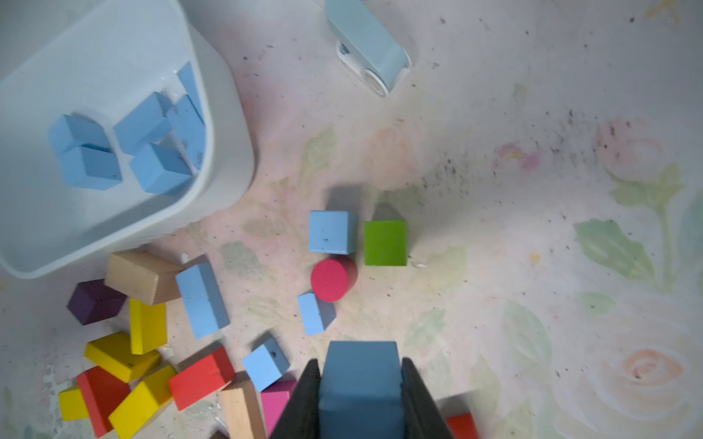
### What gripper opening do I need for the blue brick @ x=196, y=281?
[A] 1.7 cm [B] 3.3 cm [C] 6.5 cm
[B] 3.3 cm

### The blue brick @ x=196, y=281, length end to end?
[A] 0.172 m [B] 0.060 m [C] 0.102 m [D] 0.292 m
[B] 0.060 m

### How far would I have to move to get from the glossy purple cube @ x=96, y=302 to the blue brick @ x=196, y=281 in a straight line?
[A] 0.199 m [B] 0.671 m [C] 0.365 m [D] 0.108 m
[D] 0.108 m

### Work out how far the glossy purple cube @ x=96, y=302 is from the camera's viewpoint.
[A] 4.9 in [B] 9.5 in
[B] 9.5 in

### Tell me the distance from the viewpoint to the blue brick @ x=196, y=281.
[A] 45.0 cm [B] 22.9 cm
[B] 22.9 cm

